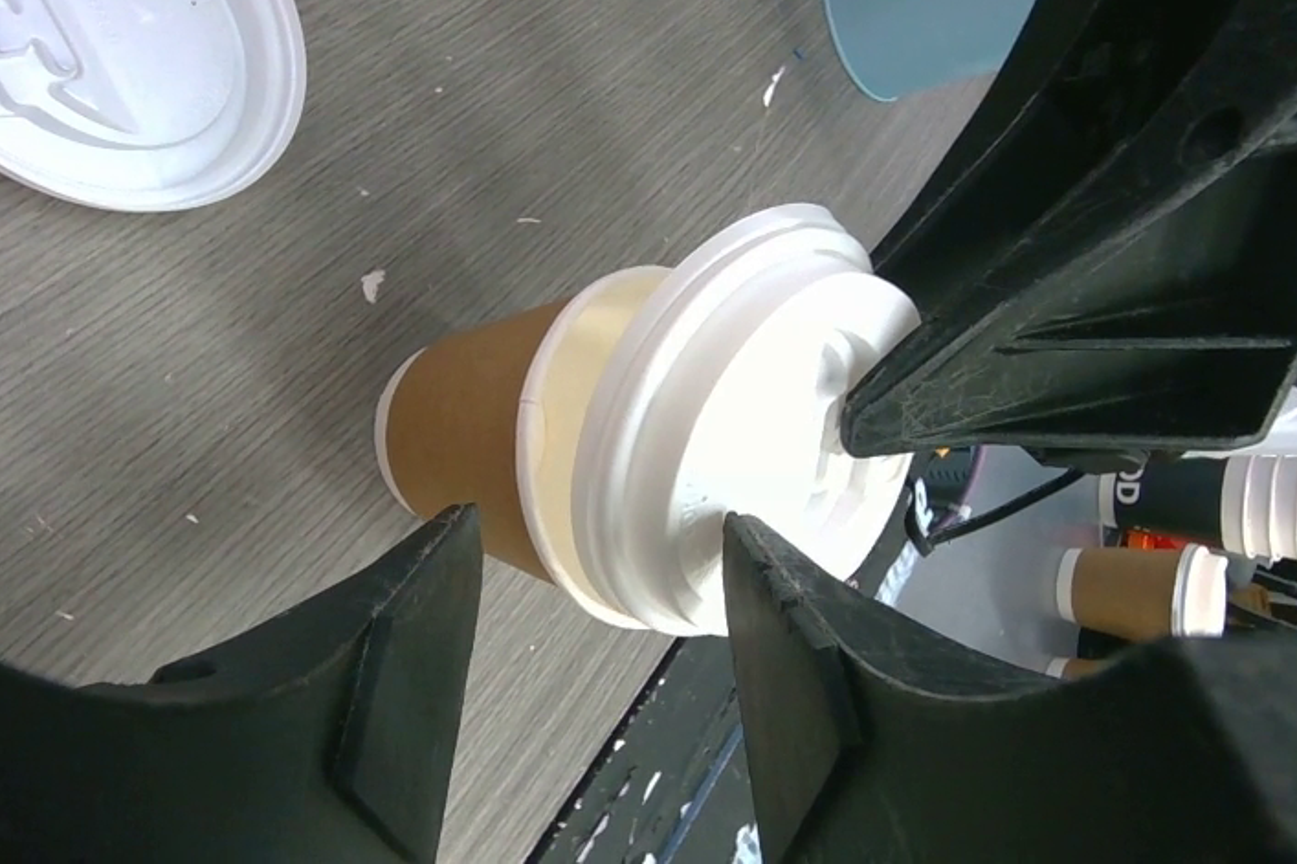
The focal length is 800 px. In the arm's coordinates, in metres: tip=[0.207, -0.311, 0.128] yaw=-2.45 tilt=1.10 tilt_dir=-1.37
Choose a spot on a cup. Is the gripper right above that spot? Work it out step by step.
Cup: at (461, 426)
Where the gripper would land: (599, 523)
Offset right in the picture ≈ 0.003 m
Offset up in the picture ≈ 0.019 m
Picture right, in the arm's axes = (cos(yaw), sin(yaw)) = (cos(-2.45), sin(-2.45)) = (-0.770, -0.638)
Picture up, in the arm's axes = (-sin(yaw), cos(yaw)) = (0.638, -0.770)
Move = offset right * picture right + offset up * picture up = 0.003 * (-0.770, -0.638) + 0.019 * (0.638, -0.770) = (0.010, -0.017) m
Target = tip + move = (0.207, -0.311) + (0.010, -0.017) = (0.217, -0.328) m
Length of the move = sqrt(0.010^2 + (-0.017)^2) = 0.01972 m
Lined up (within 0.02 m)? 0.01972 < 0.02, so yes
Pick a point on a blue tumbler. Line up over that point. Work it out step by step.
Blue tumbler: at (920, 28)
Where the gripper would land: (599, 523)
Offset right in the picture ≈ 0.270 m
Offset up in the picture ≈ 0.222 m
Picture right, in the arm's axes = (cos(yaw), sin(yaw)) = (cos(-2.45), sin(-2.45)) = (-0.770, -0.638)
Picture up, in the arm's axes = (-sin(yaw), cos(yaw)) = (0.638, -0.770)
Move = offset right * picture right + offset up * picture up = 0.270 * (-0.770, -0.638) + 0.222 * (0.638, -0.770) = (-0.066, -0.343) m
Target = tip + move = (0.207, -0.311) + (-0.066, -0.343) = (0.141, -0.654) m
Length of the move = sqrt((-0.066)^2 + (-0.343)^2) = 0.349 m
Lined up before the move (within 0.02 m)? 0.349 >= 0.02, so no
